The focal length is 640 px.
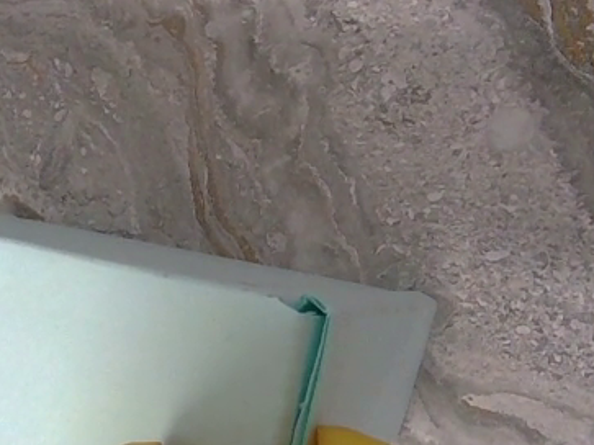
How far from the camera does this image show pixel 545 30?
17.8 cm

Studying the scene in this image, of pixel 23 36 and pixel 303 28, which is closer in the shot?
pixel 303 28

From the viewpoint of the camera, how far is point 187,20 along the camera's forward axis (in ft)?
0.703

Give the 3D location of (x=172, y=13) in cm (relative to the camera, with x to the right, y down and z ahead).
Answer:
(-4.3, -7.2, 21.6)

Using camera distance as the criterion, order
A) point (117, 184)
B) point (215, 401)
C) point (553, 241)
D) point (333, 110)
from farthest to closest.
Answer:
point (117, 184), point (333, 110), point (553, 241), point (215, 401)

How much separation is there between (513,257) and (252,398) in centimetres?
11.3

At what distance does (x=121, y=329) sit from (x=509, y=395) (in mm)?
120

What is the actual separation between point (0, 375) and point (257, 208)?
0.366 ft

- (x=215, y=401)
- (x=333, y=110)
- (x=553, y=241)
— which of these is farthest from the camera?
(x=333, y=110)

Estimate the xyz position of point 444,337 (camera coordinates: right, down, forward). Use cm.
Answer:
(4.0, 3.2, 18.1)

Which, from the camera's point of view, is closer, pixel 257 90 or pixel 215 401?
pixel 215 401

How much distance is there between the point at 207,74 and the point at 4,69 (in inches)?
3.55

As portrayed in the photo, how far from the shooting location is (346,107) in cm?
19.4

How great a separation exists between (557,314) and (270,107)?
0.332 feet

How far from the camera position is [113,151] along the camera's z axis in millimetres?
220

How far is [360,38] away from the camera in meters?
0.194

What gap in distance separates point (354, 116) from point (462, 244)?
1.91 inches

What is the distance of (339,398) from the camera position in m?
0.098

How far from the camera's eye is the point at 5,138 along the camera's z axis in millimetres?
237

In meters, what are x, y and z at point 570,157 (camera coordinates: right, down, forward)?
(0.071, -0.017, 0.174)

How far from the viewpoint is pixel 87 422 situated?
94 millimetres

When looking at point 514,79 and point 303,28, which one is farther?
point 303,28

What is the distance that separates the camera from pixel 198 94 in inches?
8.31
